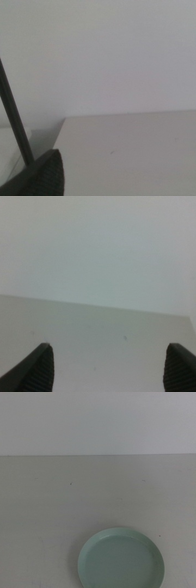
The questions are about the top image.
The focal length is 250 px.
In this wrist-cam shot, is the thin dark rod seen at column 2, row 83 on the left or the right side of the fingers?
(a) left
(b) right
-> (a)
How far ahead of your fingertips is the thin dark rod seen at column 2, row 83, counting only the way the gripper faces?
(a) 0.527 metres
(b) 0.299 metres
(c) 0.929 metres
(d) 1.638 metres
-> (b)
